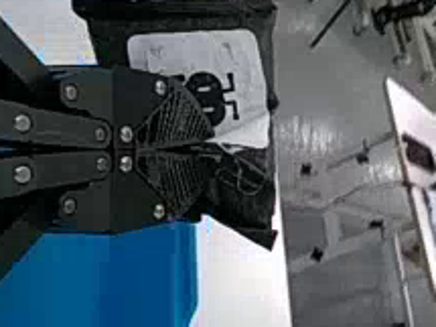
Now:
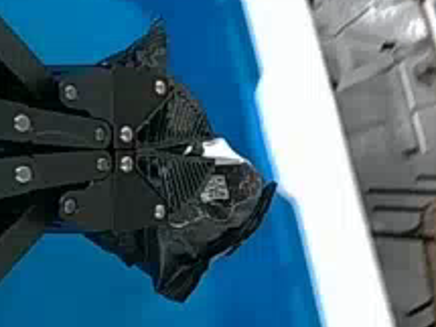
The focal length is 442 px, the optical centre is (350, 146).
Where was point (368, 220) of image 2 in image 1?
out of view
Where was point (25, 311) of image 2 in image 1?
out of view
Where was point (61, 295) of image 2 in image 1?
out of view
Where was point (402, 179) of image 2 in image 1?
out of view
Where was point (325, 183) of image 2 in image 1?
out of view
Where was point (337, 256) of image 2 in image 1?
out of view
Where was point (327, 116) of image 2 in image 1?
out of view
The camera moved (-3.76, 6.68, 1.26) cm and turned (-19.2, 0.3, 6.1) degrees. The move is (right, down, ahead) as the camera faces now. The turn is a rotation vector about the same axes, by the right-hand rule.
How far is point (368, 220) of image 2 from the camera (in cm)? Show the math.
Same point in image 1: out of view, so can't triangulate
Depth by eye ~ 182.2 cm
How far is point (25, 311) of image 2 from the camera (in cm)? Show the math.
Same point in image 1: out of view, so can't triangulate
Depth by eye ~ 22.6 cm
